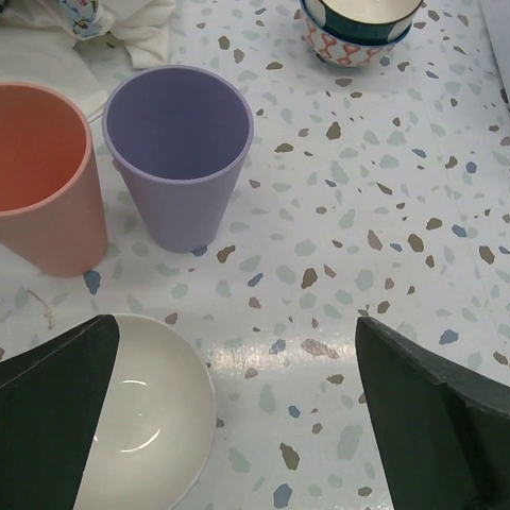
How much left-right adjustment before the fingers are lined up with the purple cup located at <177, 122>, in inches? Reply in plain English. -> To be in line with the purple cup located at <177, 122>, the fingertips should slide 1.8 inches left.
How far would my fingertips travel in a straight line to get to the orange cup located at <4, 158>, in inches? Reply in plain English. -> Measured from the fingertips, the orange cup located at <4, 158> is 8.5 inches away.
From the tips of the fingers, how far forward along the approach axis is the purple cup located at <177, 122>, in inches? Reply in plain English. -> The fingertips would come level with the purple cup located at <177, 122> after a forward move of 7.2 inches.
